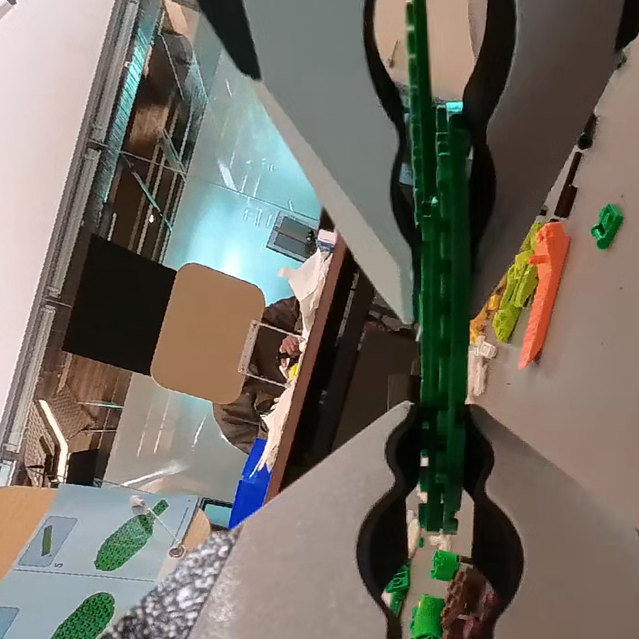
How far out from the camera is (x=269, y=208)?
170.08 inches

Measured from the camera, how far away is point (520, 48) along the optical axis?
0.12 meters

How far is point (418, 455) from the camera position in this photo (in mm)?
122

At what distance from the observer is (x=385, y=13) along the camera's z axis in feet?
14.65

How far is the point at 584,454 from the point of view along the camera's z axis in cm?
21.1

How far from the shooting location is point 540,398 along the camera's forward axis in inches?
10.86
